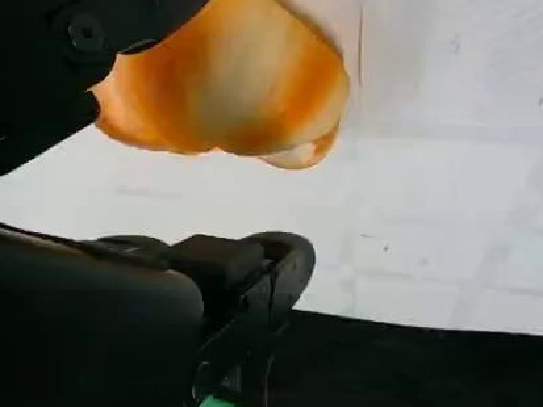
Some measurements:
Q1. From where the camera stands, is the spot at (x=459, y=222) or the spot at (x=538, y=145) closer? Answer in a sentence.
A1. Of the spot at (x=459, y=222) and the spot at (x=538, y=145), the one in front from the camera's view is the spot at (x=538, y=145).

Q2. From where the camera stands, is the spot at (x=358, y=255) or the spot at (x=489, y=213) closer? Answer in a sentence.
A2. Of the spot at (x=358, y=255) and the spot at (x=489, y=213), the one in front from the camera's view is the spot at (x=489, y=213).

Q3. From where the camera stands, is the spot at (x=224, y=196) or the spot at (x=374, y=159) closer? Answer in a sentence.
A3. Of the spot at (x=224, y=196) and the spot at (x=374, y=159), the one in front from the camera's view is the spot at (x=374, y=159).

